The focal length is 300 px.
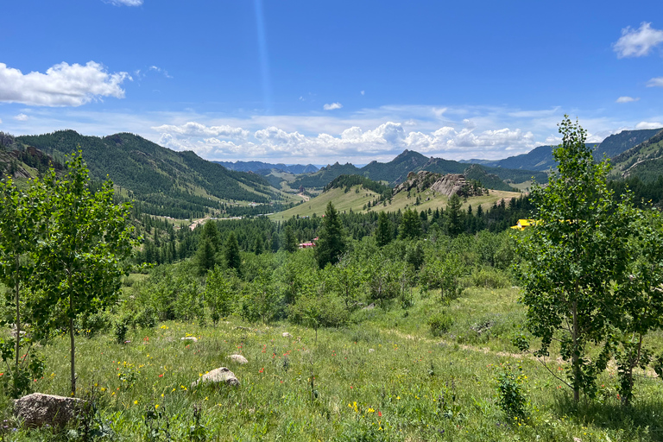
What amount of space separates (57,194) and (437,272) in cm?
4100

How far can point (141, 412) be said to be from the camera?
7688mm

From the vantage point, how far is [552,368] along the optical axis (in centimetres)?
1620

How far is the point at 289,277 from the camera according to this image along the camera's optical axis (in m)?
41.7

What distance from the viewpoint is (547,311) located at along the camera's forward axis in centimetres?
915

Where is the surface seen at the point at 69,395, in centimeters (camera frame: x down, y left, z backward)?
(491, 735, -839)

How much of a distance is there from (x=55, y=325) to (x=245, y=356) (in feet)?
30.5

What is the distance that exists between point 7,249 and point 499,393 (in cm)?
1302

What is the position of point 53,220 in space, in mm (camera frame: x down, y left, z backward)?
(-11, 7051, -7570)

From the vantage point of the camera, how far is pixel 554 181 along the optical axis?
935 centimetres

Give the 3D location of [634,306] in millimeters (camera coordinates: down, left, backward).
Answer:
(2337, -8232, -8133)

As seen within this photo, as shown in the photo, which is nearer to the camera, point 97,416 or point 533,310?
point 97,416

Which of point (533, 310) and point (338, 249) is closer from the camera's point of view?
point (533, 310)

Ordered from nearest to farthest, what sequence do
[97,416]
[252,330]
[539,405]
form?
[97,416] < [539,405] < [252,330]

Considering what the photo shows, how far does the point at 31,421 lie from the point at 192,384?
157 inches

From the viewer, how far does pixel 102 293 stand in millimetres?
7484

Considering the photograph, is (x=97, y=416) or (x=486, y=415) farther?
(x=486, y=415)

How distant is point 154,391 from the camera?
28.5ft

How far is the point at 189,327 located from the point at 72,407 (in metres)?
18.2

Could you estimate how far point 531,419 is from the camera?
8.34 metres

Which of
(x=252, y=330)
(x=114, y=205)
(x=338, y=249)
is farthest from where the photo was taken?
(x=338, y=249)

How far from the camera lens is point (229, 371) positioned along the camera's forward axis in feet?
35.4

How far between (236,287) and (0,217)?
169ft
